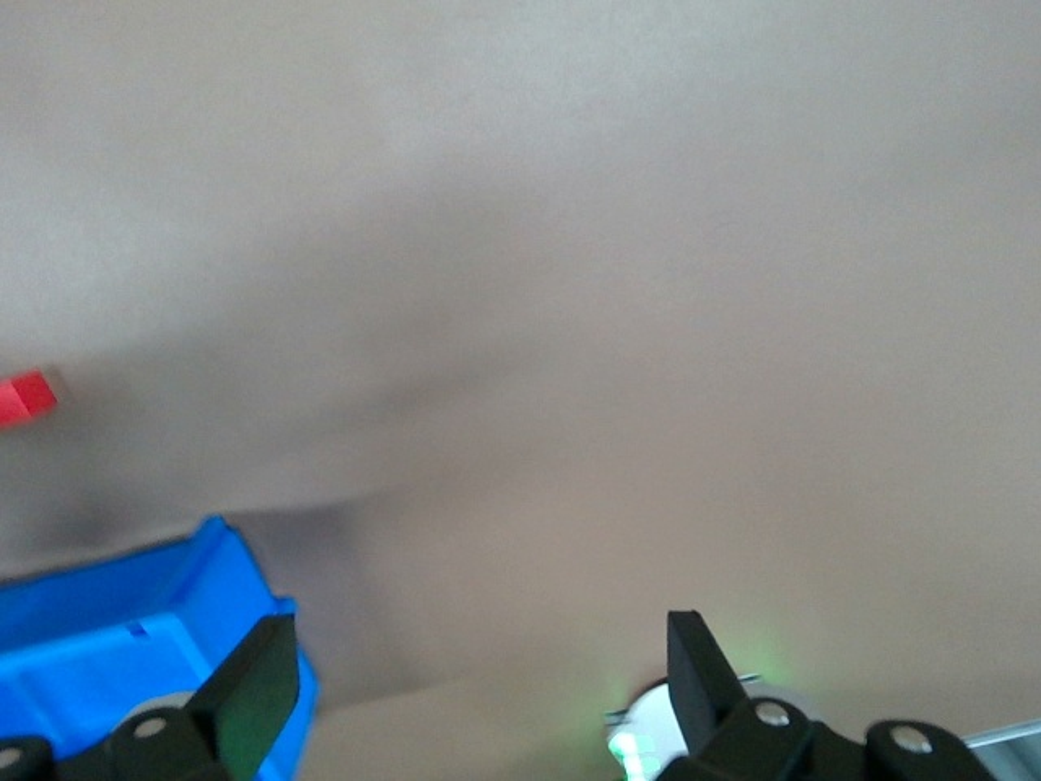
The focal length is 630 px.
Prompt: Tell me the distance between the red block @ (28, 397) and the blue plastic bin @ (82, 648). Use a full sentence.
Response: A string stretched from the red block @ (28, 397) to the blue plastic bin @ (82, 648) would measure 0.221 m.

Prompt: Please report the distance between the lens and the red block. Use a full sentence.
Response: The z-distance from the camera to the red block is 0.545 m.

